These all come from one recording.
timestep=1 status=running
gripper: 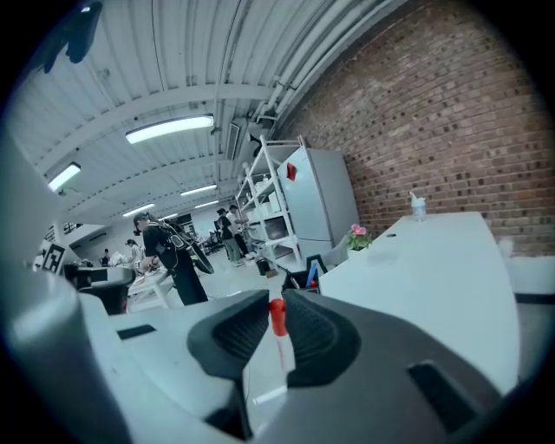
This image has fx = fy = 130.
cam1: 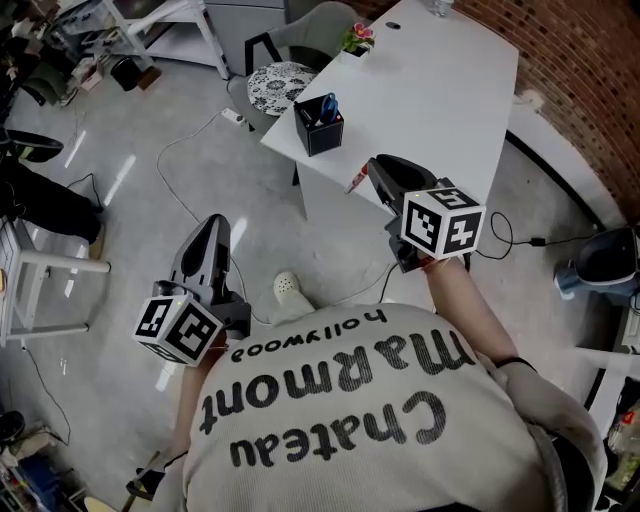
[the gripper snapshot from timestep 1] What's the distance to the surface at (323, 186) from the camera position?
About 1.07 m
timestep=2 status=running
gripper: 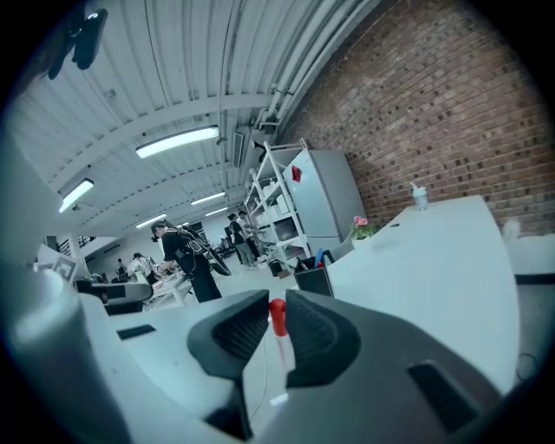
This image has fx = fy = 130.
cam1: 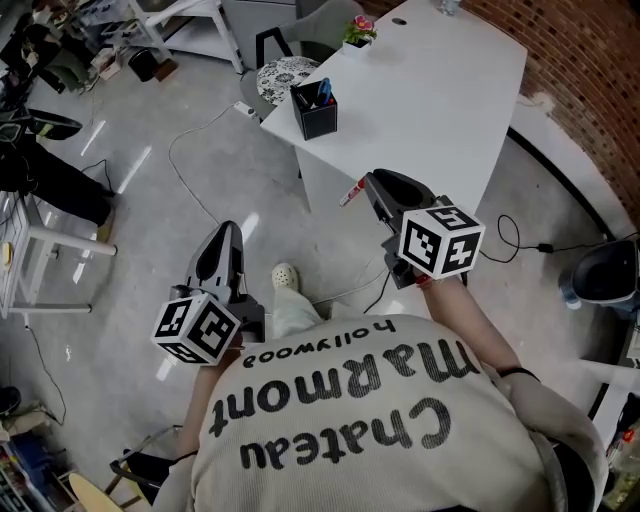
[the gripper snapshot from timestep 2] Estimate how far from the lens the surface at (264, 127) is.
About 2.04 m
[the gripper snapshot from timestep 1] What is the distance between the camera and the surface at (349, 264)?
About 0.52 m
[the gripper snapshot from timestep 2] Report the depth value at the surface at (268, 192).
About 2.17 m
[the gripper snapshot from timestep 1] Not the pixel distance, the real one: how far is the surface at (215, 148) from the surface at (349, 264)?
About 3.01 m
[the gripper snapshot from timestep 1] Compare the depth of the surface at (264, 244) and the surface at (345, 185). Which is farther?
The surface at (264, 244)
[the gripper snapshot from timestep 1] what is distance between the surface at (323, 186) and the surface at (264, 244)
About 1.82 m
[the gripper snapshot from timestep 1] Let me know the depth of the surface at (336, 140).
About 1.30 m
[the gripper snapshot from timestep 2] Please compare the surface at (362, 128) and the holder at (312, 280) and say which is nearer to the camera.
The holder at (312, 280)
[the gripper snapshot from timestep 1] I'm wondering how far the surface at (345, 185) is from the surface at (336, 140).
About 0.57 m
